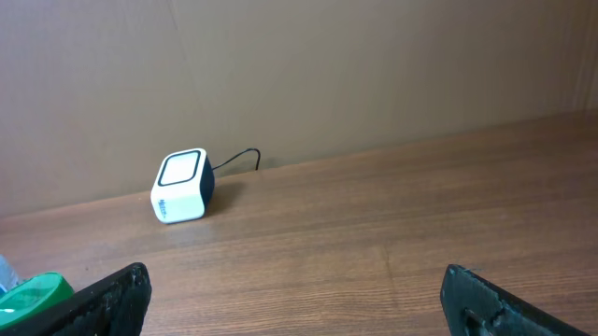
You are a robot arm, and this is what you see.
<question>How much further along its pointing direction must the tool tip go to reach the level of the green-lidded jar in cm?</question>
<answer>Approx. 14.3 cm</answer>
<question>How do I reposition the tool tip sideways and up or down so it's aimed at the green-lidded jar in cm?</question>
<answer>24.4 cm to the left, 16.0 cm down</answer>
